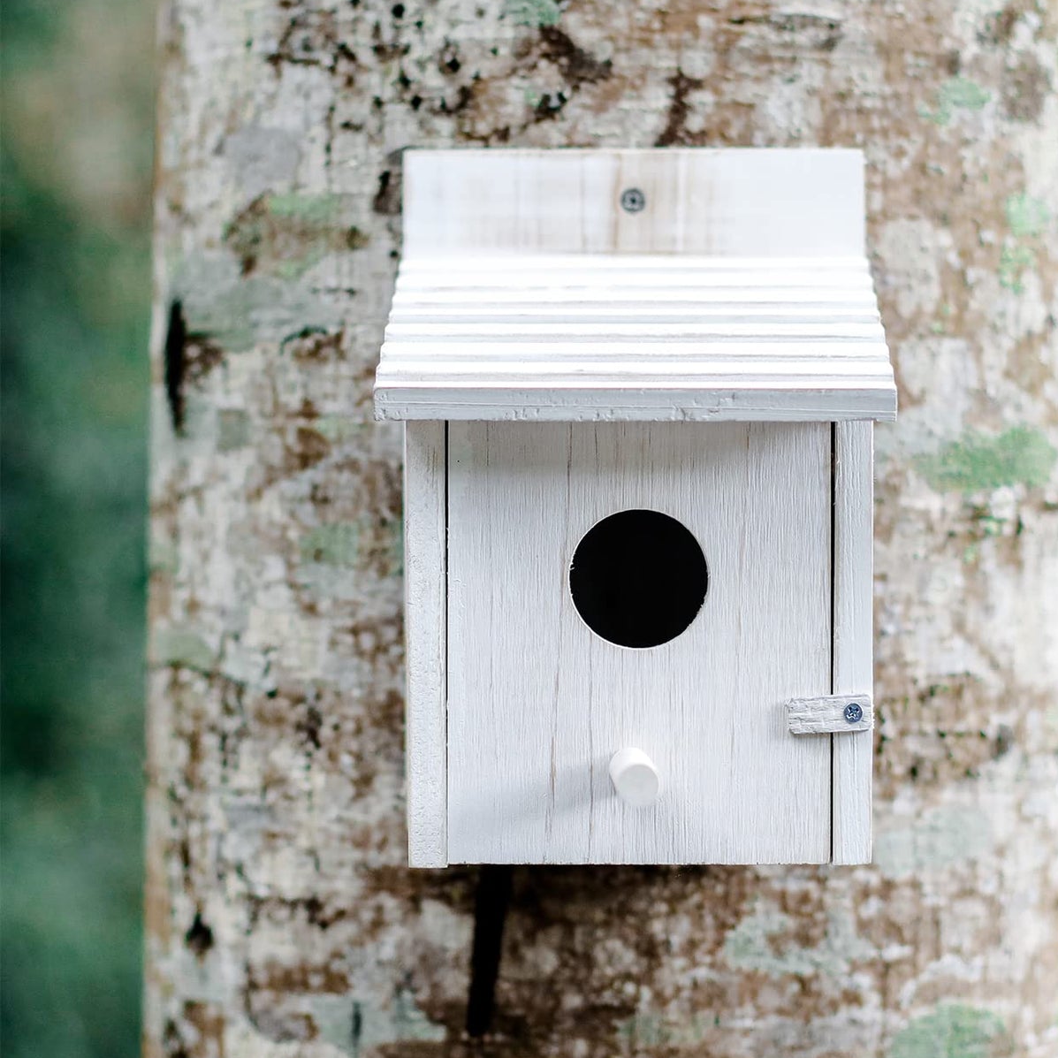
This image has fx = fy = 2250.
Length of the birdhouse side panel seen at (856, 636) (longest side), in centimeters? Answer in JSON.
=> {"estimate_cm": 11.5}
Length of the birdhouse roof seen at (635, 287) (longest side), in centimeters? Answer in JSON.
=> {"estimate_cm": 12.6}
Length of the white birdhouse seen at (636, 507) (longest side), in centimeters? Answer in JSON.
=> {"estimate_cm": 18.5}
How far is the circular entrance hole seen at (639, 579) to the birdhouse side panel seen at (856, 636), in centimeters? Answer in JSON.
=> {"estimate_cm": 6.0}
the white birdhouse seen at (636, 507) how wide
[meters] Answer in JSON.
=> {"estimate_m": 0.122}
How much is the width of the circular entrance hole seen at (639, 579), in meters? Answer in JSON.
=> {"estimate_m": 0.037}
